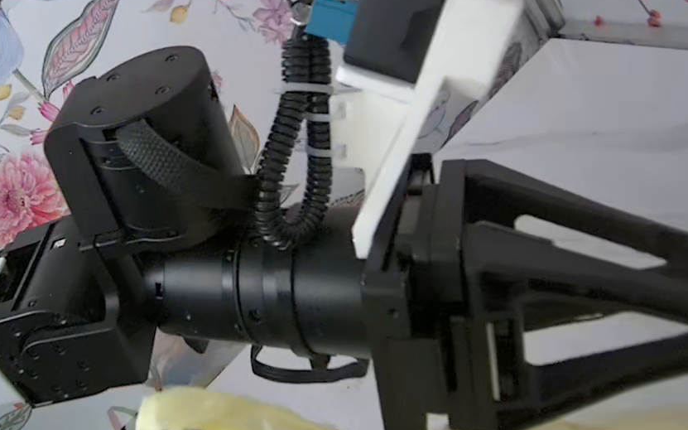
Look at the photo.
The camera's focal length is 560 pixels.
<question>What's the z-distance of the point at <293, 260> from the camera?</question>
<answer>approximately 21.8 centimeters</answer>
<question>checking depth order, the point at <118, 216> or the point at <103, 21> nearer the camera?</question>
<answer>the point at <118, 216></answer>
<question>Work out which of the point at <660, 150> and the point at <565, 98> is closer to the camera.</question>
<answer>the point at <660, 150></answer>
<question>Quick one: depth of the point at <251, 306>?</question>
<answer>approximately 22.0 centimeters</answer>
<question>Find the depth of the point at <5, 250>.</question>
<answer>approximately 25.2 centimeters</answer>
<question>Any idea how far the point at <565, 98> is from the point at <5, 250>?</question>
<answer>approximately 65.8 centimeters</answer>
